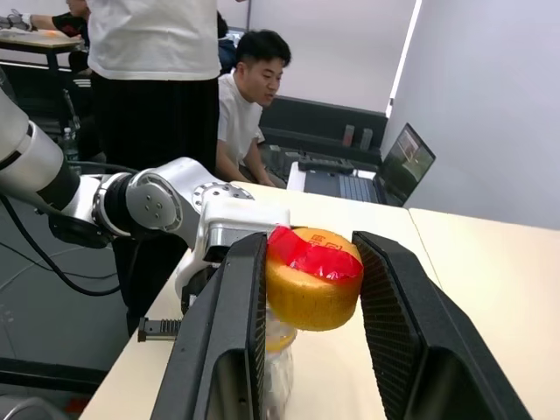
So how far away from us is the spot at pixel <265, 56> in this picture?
113 cm

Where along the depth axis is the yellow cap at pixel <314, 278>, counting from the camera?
8 cm

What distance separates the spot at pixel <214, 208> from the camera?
17 cm

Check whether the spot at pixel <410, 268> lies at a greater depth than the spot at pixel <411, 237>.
No

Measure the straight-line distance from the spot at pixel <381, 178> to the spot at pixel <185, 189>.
84 cm

